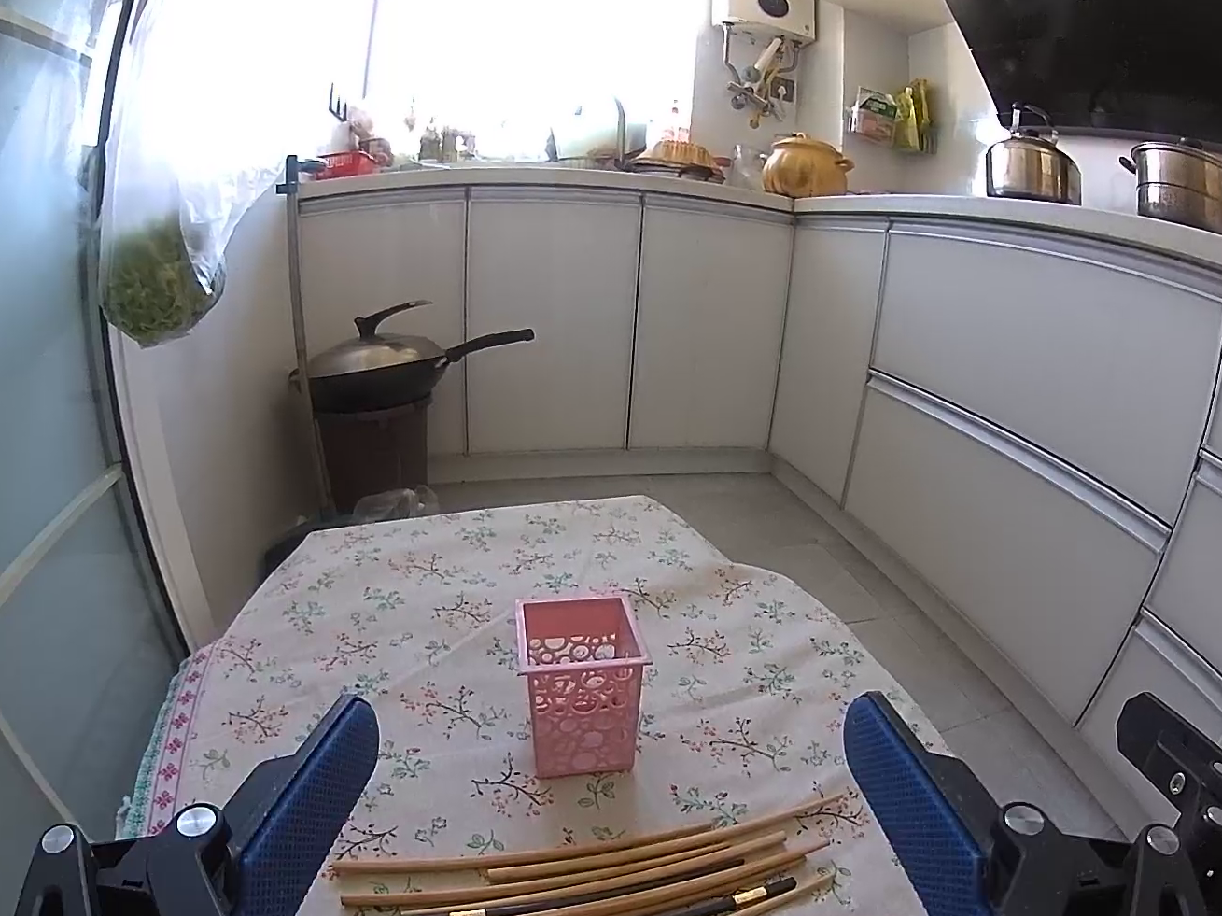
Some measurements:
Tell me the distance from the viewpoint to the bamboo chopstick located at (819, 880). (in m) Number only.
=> 0.289
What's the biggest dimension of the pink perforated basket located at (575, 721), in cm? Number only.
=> 11.9
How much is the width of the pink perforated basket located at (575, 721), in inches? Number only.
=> 2.7
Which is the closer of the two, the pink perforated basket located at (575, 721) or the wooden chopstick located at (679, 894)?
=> wooden chopstick
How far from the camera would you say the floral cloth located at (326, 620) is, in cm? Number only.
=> 49.2
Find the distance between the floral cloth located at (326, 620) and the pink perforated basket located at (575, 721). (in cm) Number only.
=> 29.1
